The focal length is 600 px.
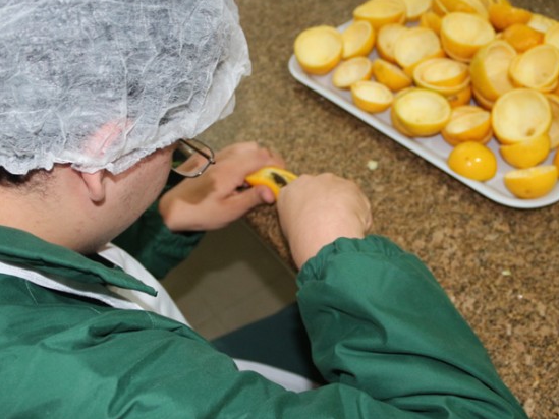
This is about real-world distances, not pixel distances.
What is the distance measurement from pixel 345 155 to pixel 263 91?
0.65 feet

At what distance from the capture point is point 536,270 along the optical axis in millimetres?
774

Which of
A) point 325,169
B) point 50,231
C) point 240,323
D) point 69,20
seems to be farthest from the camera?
point 240,323

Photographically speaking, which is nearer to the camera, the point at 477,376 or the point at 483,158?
the point at 477,376

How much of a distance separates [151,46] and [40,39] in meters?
0.09

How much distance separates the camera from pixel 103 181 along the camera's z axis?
1.86 ft

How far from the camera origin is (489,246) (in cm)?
80

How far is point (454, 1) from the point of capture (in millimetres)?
982

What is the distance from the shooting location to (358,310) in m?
0.60

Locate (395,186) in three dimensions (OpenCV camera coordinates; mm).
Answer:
(166, -33, 876)

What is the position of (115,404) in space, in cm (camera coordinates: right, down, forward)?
(-12, 15, 45)

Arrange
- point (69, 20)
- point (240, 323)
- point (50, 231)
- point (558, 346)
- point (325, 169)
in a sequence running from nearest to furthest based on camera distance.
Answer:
point (69, 20) < point (50, 231) < point (558, 346) < point (325, 169) < point (240, 323)

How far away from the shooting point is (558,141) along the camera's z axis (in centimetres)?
84

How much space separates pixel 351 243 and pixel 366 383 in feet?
0.49

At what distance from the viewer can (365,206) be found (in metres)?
0.81

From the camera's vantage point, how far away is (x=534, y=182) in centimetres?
80

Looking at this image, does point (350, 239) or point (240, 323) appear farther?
point (240, 323)

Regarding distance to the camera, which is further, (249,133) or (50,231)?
(249,133)

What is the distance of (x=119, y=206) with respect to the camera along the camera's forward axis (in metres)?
0.60

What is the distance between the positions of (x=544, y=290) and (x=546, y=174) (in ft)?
0.50

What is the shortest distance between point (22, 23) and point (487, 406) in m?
0.51

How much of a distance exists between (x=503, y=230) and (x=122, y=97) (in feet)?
1.77

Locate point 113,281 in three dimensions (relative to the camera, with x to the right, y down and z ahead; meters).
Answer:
(-0.15, 0.06, 0.53)
